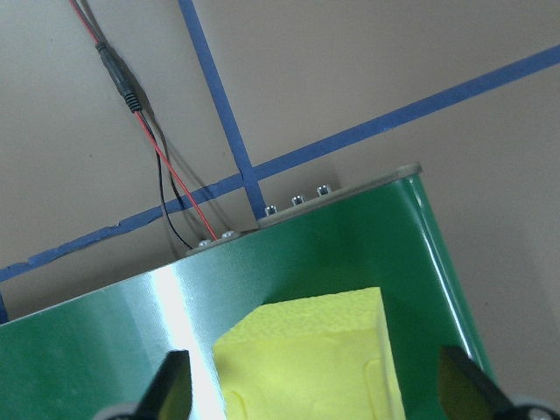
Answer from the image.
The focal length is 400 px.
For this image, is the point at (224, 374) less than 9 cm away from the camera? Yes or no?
No.
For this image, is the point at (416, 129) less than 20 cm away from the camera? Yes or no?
No.
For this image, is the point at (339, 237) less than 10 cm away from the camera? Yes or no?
No.
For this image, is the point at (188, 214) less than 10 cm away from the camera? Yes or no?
No.
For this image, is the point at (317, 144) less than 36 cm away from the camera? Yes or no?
Yes.
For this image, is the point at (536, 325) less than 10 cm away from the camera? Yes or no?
No.
